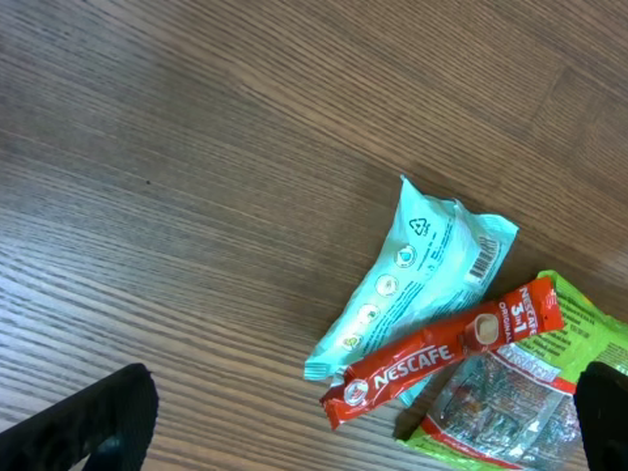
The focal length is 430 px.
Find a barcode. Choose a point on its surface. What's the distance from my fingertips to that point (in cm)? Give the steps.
Where the fingertips would meet: at (363, 386), depth ≈ 9.5 cm
Barcode: at (488, 244), depth ≈ 24.2 cm
Forward = object depth - fingertip depth = 24.2 - 9.5 = 14.7 cm
Right of the fingertips ≈ 7.0 cm
Down from the fingertips ≈ -2.9 cm
Distance = sqrt(forward^2 + right^2 + down^2) = sqrt(14.7^2 + 7.0^2 + (-2.9)^2) = 16.5 cm
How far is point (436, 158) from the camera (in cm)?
24.5
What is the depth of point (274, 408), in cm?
27.0
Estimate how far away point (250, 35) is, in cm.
20.5
